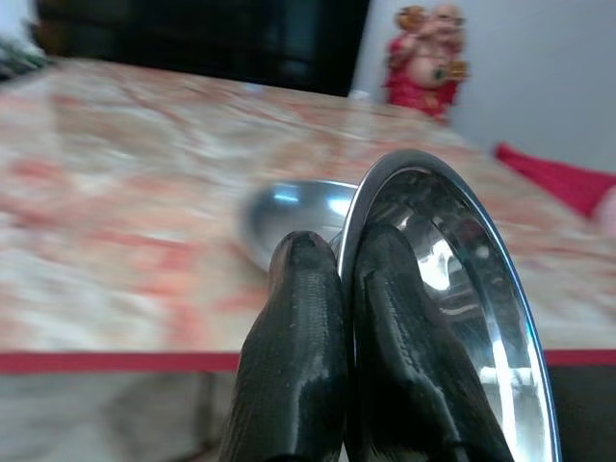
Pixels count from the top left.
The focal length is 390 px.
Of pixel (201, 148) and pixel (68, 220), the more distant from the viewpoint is pixel (201, 148).
